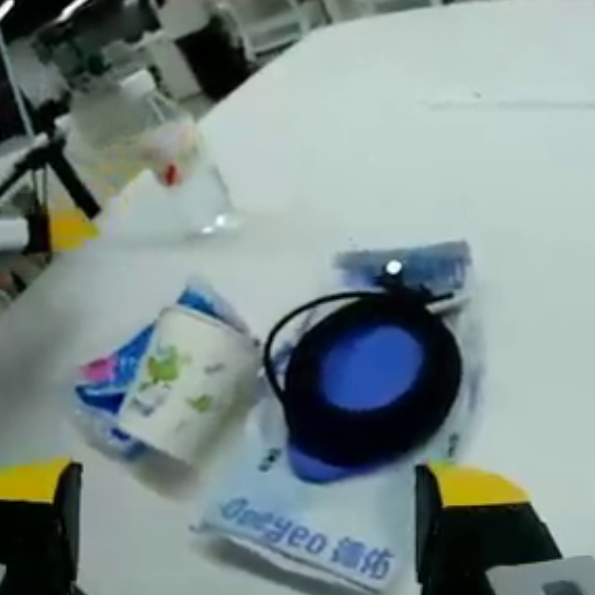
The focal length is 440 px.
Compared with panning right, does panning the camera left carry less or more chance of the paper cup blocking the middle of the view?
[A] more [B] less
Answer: [A]
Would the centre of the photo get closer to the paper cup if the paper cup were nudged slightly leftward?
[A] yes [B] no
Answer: [B]
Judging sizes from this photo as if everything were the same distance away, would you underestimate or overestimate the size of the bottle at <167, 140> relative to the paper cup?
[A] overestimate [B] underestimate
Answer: [B]
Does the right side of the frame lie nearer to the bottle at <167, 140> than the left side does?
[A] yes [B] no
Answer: [B]
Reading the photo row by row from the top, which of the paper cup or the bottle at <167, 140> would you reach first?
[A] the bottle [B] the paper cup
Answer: [A]
